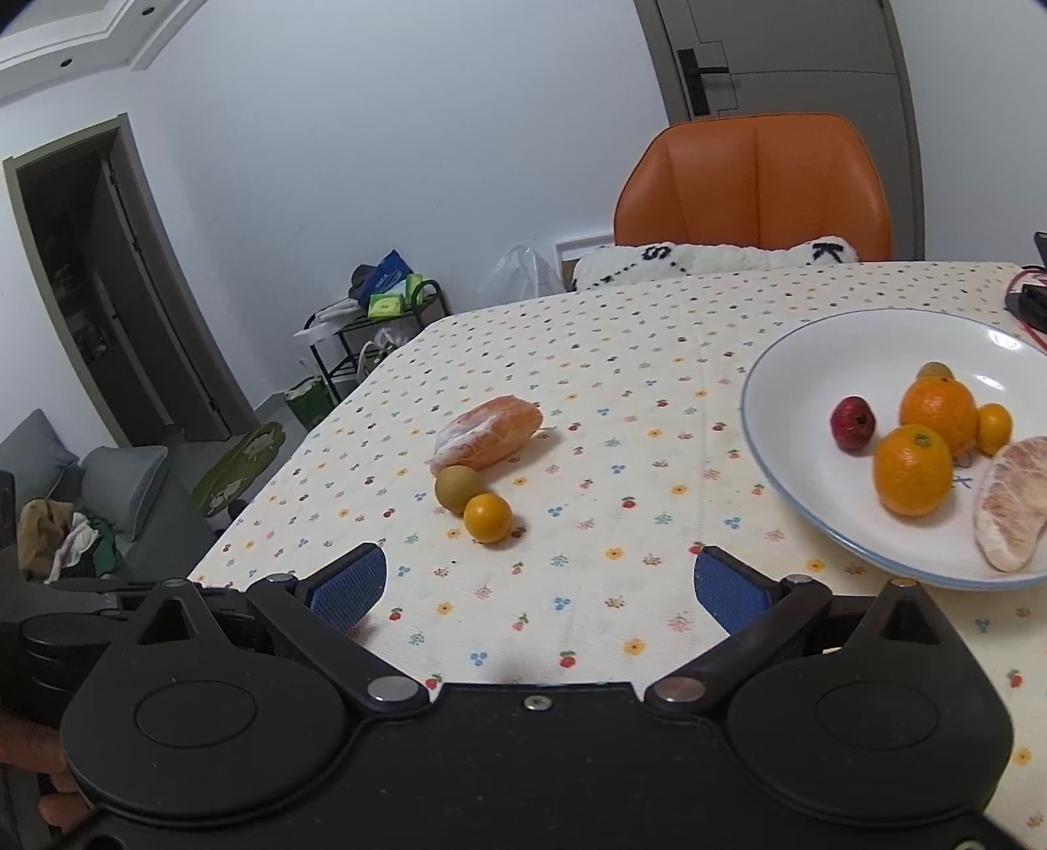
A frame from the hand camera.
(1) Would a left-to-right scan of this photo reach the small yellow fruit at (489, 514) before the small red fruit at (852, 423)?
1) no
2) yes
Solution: 2
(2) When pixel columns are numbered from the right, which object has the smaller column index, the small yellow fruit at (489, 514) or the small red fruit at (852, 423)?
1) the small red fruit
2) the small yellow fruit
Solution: 1
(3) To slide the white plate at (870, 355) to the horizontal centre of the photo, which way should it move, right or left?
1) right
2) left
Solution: 2
